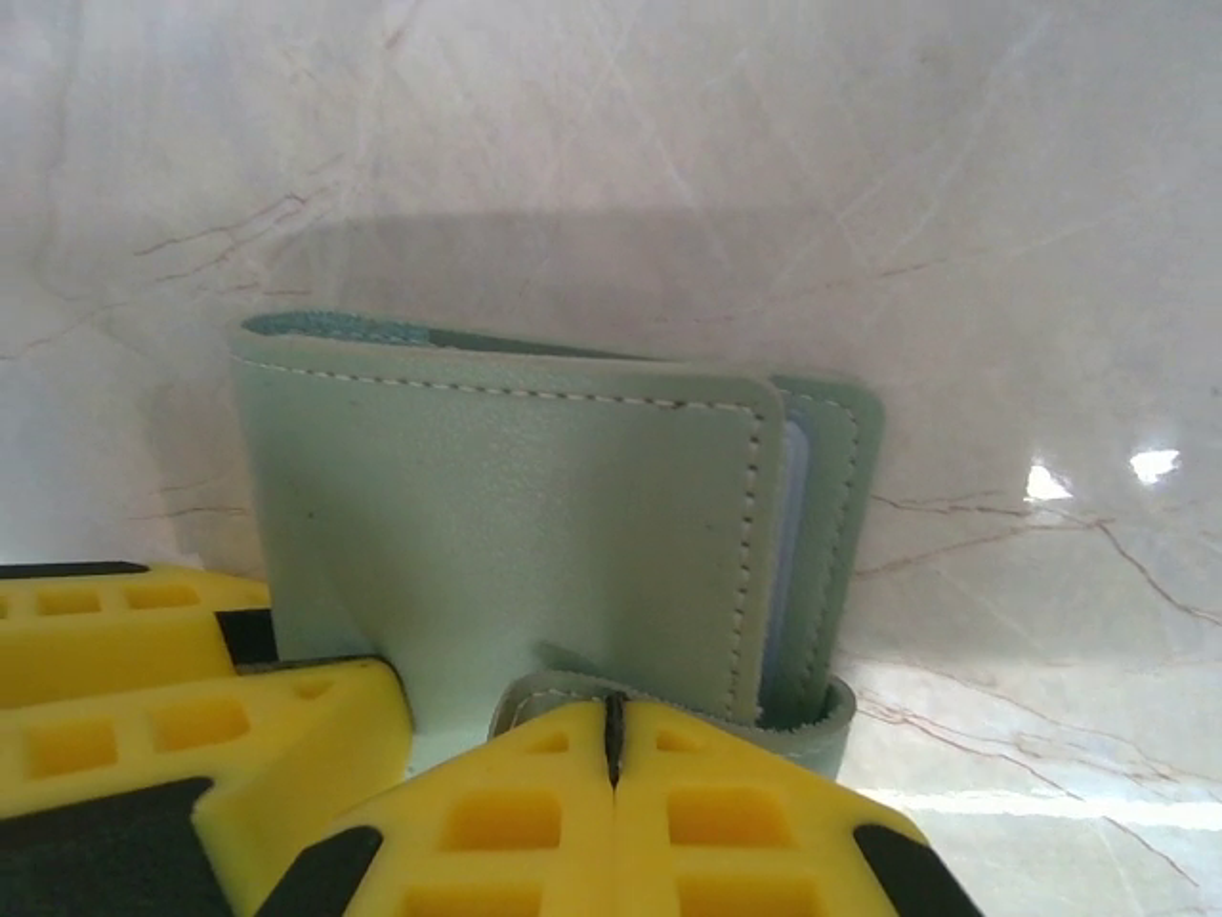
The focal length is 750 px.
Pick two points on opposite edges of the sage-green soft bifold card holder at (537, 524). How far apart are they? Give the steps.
True span ~ 7.8 cm
Opposite edges: (258, 511), (851, 570)
Apparent span = sqrt((851 - 258)**2 + (570 - 511)**2) = 596 px
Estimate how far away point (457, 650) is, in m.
0.101
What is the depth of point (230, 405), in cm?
11.6
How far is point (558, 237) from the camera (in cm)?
9.1
